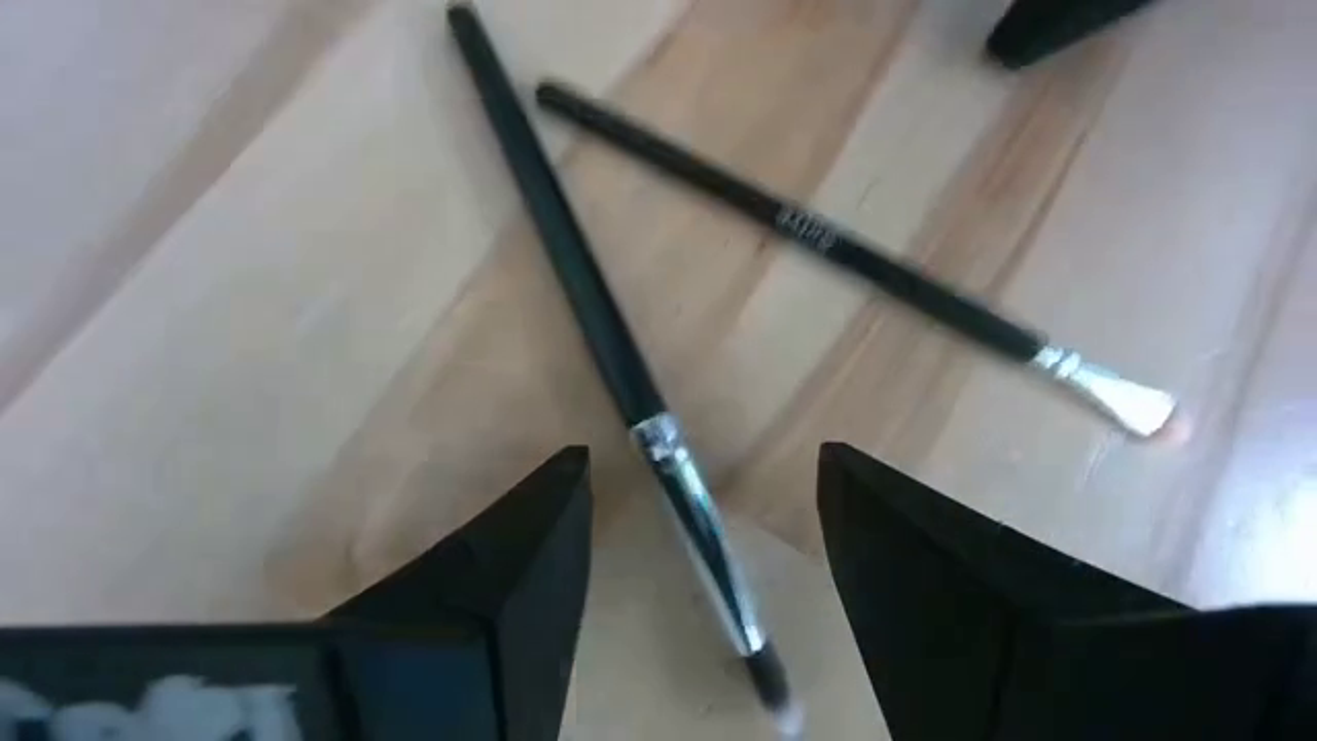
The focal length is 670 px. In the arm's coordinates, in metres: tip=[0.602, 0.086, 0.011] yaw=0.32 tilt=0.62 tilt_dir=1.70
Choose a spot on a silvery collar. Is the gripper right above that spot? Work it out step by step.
Silvery collar: pixel (663, 443)
Spot straight below the gripper: (707, 482)
Offset right in the picture ≈ -0.007 m
Offset up in the picture ≈ 0.007 m
Picture right, in the arm's axes = (cos(yaw), sin(yaw)) = (cos(0.32), sin(0.32)) = (0.949, 0.315)
Picture up, in the arm's axes = (-sin(yaw), cos(yaw)) = (-0.315, 0.949)
Move = offset right × picture right + offset up × picture up = -0.007 × (0.949, 0.315) + 0.007 × (-0.315, 0.949) = (-0.009, 0.004) m
Goal = tip + move = (0.602, 0.086) + (-0.009, 0.004) = (0.593, 0.090) m
Length of the move = √((-0.009)² + 0.004²) = 0.010 m
Lined up (within 0.02 m)? 0.010 < 0.02, so yes
